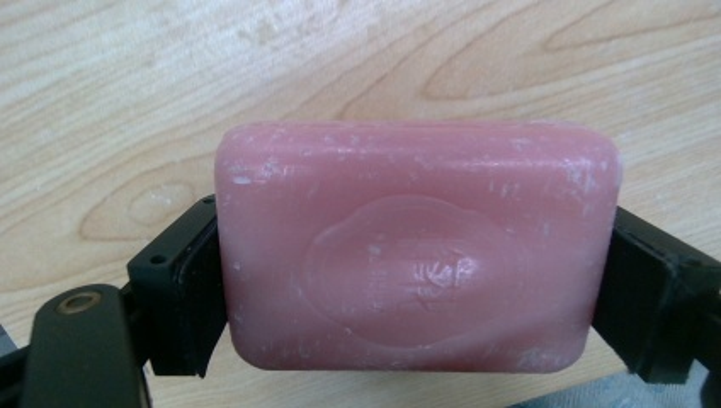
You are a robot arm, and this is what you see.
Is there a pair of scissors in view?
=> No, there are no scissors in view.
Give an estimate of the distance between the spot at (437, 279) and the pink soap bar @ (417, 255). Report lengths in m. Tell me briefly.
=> approx 0.006 m
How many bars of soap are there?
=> Just one
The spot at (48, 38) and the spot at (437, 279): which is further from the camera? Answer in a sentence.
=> It would be the spot at (48, 38).
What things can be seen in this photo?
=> A pink bar of soap, two black gripper jaws, a wood-grain surface and a bit of grey in the lower corners.
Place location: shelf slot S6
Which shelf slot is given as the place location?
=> The place location is shelf slot S6.
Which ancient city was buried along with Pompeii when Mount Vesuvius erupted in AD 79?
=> Herculaneum
